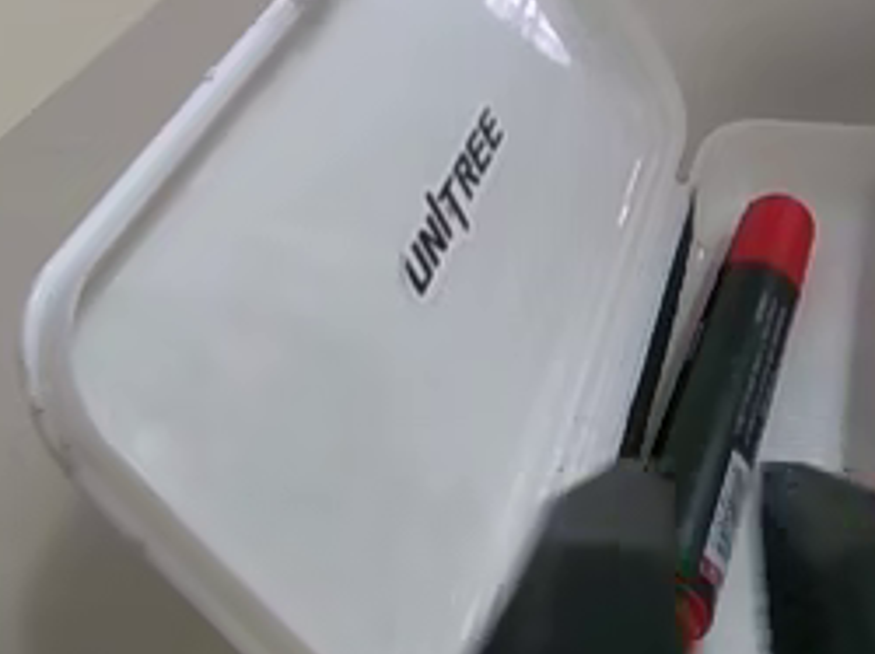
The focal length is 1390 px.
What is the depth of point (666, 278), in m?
0.283
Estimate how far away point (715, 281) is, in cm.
28.5
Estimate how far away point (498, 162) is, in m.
0.251
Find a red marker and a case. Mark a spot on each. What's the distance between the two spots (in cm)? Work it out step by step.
Red marker: at (726, 389), depth ≈ 25.2 cm
Case: at (351, 320), depth ≈ 19.8 cm
Gap across the image ≈ 5.8 cm
Depth gap = 25.2 - 19.8 = 5.4 cm
Total distance = √(gap across the image² + depth gap²) = √(5.8² + 5.4²) = 7.9 cm
